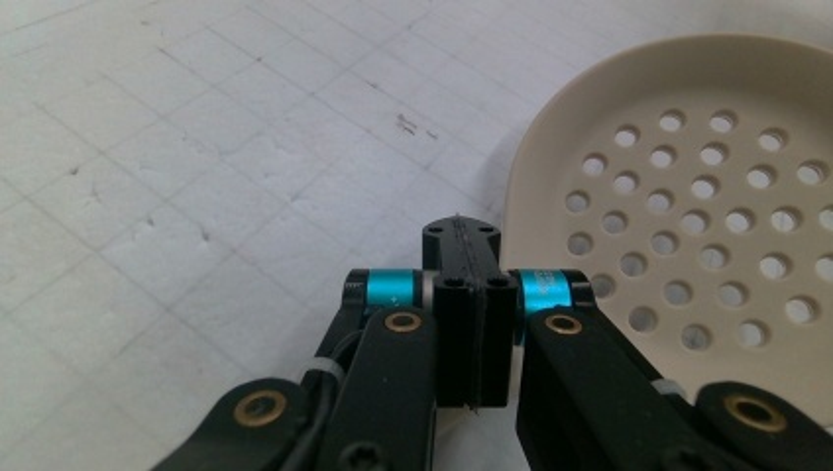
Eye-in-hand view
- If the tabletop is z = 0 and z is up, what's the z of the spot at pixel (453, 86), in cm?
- 0.0 centimeters.
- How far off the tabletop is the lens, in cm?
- 10.3 centimeters.
